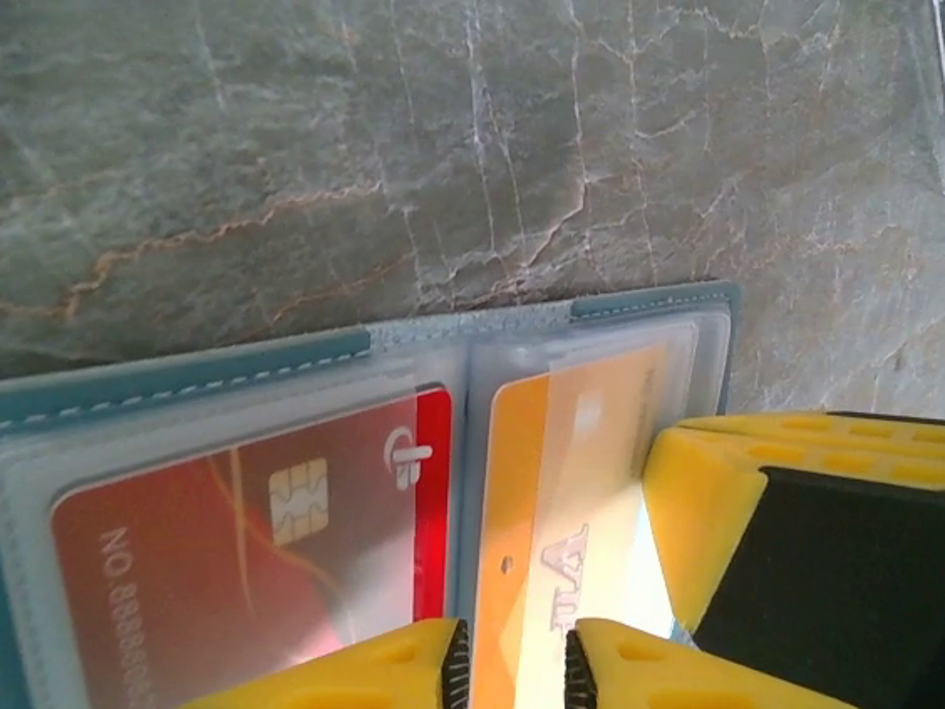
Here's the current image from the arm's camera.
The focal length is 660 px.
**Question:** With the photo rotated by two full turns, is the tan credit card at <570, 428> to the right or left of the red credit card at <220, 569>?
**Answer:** Right.

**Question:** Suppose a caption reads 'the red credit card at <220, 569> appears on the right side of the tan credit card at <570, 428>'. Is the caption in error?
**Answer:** Yes.

